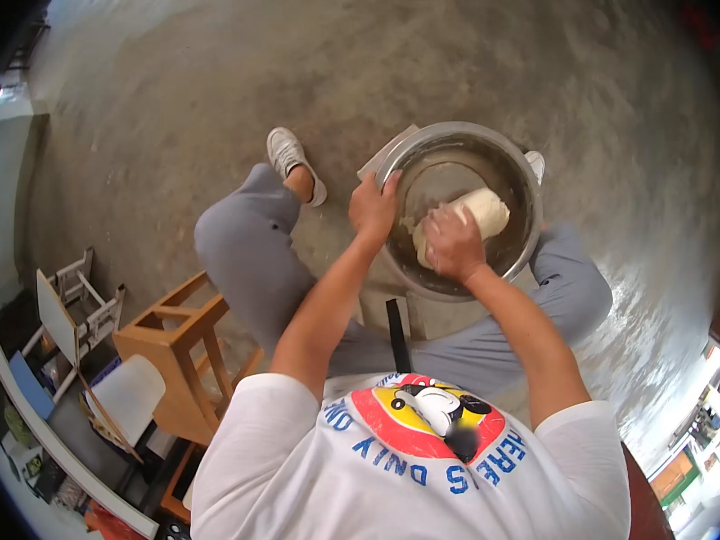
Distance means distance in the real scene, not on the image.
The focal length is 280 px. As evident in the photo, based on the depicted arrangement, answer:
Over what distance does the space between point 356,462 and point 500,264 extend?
0.489m

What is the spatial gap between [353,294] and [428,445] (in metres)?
0.242

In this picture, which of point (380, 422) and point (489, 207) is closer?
point (380, 422)

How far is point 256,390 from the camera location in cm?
23.2

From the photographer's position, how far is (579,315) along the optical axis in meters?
0.321

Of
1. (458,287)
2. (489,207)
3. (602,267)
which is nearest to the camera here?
(489,207)

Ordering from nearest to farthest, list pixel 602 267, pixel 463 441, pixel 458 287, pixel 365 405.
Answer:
1. pixel 463 441
2. pixel 365 405
3. pixel 458 287
4. pixel 602 267

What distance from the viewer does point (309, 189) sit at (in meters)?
0.637

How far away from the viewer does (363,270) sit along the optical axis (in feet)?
1.336

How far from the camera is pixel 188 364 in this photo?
453 millimetres

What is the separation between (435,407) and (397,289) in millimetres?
602

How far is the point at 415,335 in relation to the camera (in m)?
0.662

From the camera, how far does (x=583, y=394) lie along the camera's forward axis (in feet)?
0.699

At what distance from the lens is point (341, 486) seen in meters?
0.151

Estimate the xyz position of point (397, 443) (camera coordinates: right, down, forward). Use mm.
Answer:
(30, 144, 194)

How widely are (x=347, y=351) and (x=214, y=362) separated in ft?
1.206

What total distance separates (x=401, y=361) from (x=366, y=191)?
28.1 cm

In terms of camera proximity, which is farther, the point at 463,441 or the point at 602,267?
the point at 602,267

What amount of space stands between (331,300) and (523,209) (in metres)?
0.442

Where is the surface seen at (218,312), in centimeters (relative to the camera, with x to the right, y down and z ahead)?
(-33.7, 9.9, 58.7)

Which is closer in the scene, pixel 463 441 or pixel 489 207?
pixel 463 441

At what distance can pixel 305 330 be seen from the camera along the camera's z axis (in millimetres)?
333

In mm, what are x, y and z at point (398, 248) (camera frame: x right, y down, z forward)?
(79, -43, 557)
